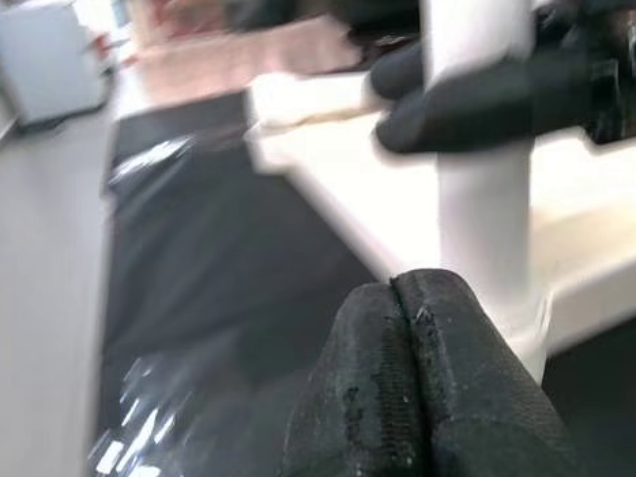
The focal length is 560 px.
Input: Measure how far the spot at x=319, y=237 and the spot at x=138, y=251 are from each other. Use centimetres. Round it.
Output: The distance is about 13 cm.
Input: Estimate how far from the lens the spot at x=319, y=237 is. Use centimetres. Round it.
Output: Looks like 38 cm.
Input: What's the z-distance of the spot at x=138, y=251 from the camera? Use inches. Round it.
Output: 16 in from the camera.
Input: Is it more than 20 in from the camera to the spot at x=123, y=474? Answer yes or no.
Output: No
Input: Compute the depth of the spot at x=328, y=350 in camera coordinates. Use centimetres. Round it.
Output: It's 7 cm away.
